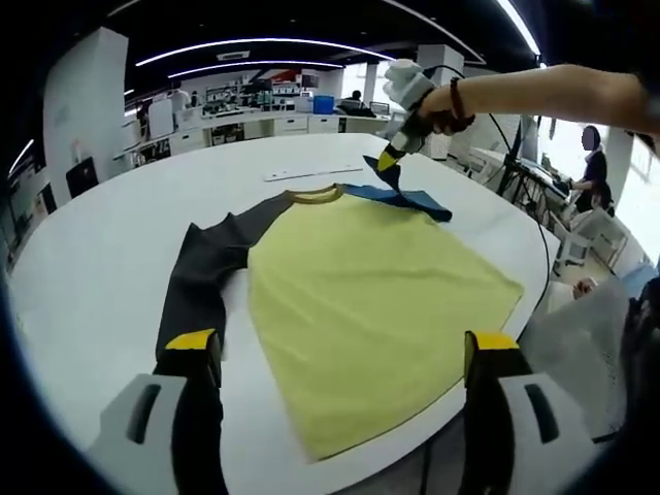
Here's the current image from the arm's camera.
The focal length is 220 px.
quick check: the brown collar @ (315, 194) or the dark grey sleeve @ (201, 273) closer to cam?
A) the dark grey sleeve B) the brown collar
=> A
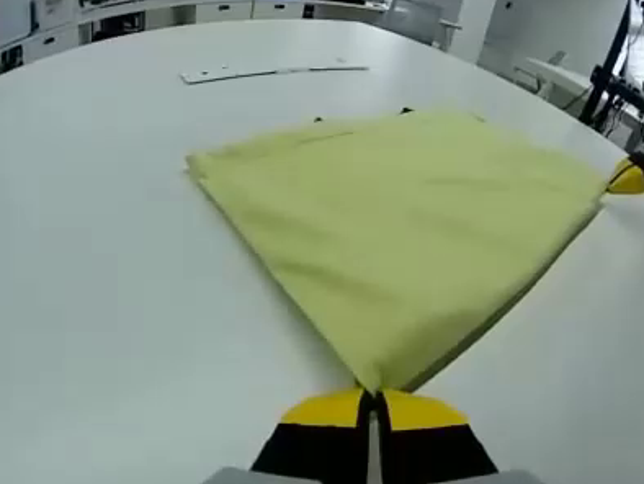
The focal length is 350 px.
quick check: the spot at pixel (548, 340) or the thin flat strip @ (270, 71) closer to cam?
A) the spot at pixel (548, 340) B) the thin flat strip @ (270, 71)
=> A
